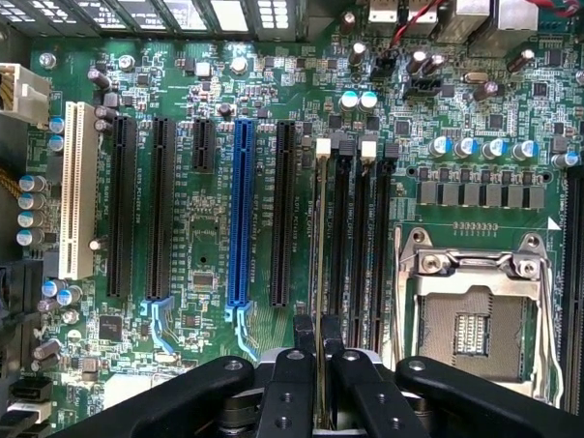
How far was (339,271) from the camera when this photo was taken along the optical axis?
18.7 cm

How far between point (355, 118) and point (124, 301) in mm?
150

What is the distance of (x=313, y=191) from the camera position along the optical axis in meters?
0.19

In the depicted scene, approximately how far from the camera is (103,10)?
0.555 feet

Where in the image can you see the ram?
[319, 233]

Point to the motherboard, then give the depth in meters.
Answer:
(219, 99), 0.192 meters

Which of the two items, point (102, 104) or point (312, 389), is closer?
point (312, 389)

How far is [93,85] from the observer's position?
0.19m

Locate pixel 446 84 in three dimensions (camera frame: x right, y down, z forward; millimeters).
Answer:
(76, -67, 189)

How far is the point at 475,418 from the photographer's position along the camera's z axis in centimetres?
8.8

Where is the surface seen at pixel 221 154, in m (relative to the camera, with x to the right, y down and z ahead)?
(-0.035, -0.033, 0.192)

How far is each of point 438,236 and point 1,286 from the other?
20.4 centimetres

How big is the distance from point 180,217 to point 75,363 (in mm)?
93

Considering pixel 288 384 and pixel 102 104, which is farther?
pixel 102 104

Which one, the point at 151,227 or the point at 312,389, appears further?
the point at 151,227

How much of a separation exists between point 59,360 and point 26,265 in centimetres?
5.3

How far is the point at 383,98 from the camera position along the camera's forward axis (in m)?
0.19

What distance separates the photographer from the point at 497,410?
0.272 feet

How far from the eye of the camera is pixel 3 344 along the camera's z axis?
14.2 cm
